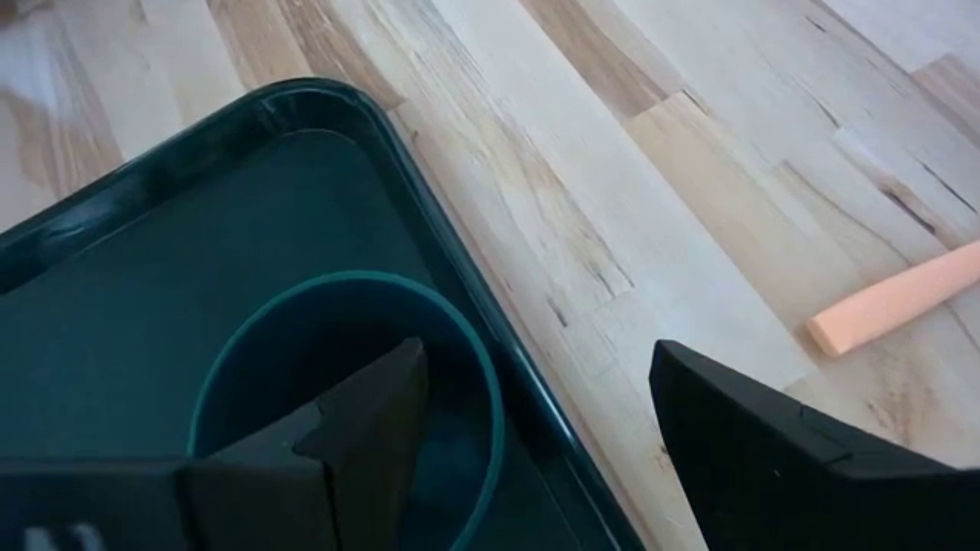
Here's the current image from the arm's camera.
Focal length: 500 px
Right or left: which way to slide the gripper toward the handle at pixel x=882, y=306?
Right

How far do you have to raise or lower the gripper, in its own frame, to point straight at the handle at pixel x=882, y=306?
Down by 2.6 cm

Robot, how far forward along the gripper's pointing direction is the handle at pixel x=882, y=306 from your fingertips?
9.3 cm

